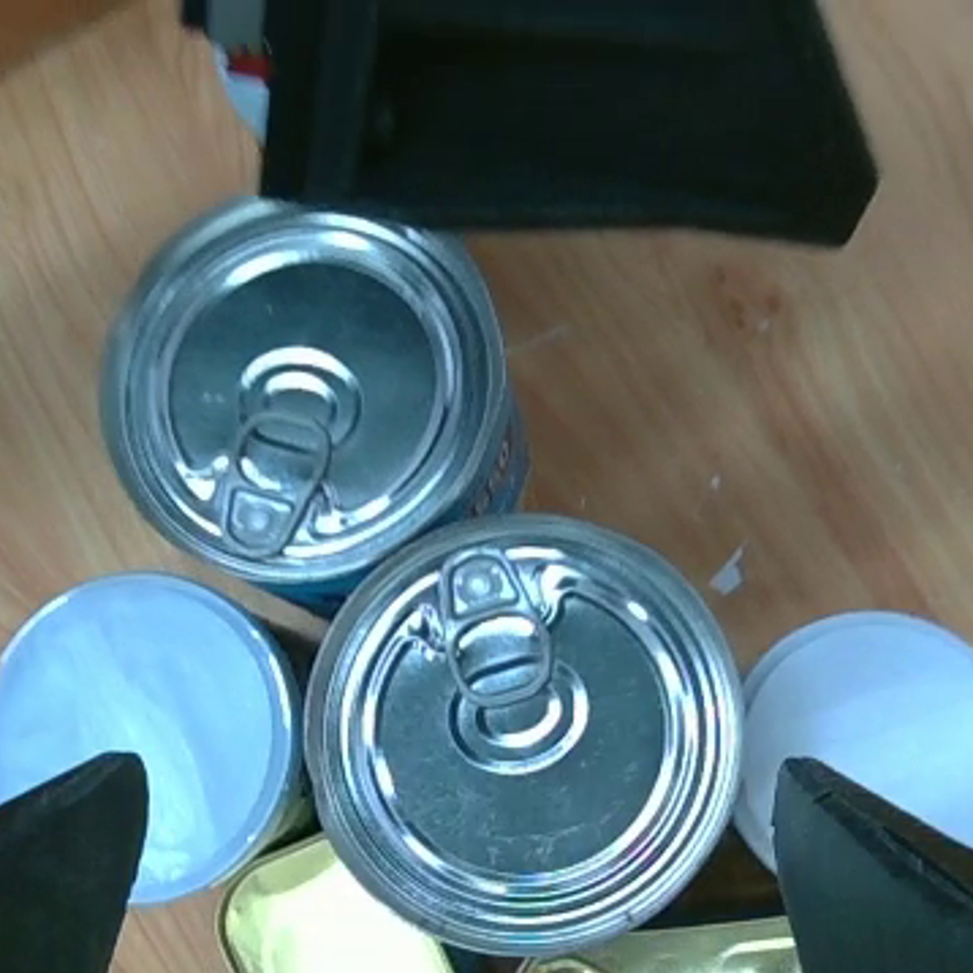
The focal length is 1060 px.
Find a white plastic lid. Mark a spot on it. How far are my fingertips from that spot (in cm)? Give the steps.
Where the fingertips would meet: at (454, 784), depth ≈ 14.9 cm
White plastic lid: at (148, 667), depth ≈ 23.9 cm
Ahead = object depth - fingertip depth = 23.9 - 14.9 = 9.0 cm
Right of the fingertips ≈ -7.3 cm
Down from the fingertips ≈ -1.5 cm
Total distance = √(ahead² + right² + down²) = √(9.0² + (-7.3)² + (-1.5)²) = 11.7 cm
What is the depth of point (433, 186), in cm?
12.9
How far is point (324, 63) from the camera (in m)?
0.11
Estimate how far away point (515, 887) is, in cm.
20.3
